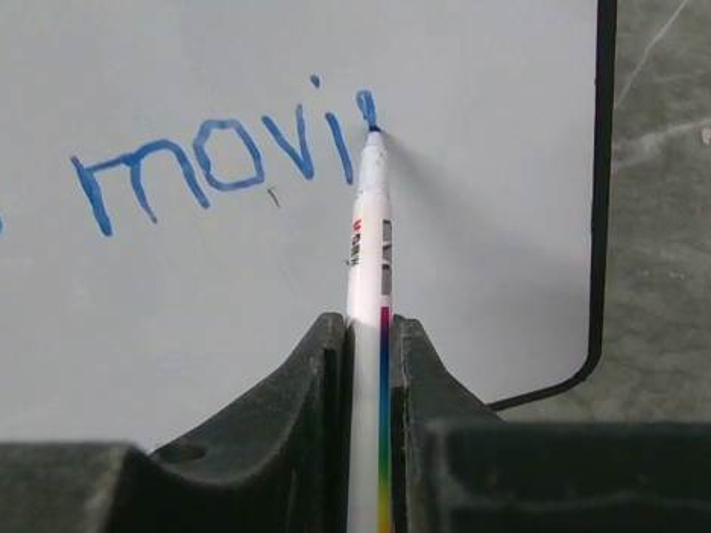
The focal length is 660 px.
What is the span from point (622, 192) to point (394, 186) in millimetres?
174

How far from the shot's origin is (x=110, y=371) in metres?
0.232

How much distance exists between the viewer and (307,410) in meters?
0.094

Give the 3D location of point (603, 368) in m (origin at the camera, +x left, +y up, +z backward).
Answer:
(-0.117, -0.048, -0.305)

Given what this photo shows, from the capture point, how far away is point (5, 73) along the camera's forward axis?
169 mm

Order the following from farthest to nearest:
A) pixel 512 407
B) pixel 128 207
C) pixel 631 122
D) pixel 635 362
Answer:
pixel 631 122, pixel 635 362, pixel 512 407, pixel 128 207

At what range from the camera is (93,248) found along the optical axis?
7.99 inches

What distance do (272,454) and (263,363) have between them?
0.167 meters

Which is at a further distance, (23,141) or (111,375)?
(111,375)

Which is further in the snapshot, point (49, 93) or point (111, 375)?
point (111, 375)

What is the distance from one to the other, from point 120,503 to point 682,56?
384 millimetres

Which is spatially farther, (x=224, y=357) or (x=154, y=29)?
(x=224, y=357)

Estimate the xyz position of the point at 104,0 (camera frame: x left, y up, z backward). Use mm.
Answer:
(61, 65, -163)

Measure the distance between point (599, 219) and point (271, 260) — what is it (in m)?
0.114

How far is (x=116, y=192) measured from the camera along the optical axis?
7.60 inches

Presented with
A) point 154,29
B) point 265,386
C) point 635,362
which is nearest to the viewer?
point 265,386

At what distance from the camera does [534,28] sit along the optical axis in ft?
0.592

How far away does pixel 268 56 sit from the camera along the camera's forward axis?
0.176 meters

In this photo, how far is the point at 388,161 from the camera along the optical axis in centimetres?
18.4

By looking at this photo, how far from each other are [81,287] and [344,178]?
8.9 cm

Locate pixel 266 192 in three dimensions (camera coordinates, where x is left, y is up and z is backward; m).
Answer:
(0.026, 0.022, -0.200)

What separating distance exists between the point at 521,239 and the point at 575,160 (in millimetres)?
33

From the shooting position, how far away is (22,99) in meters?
0.174
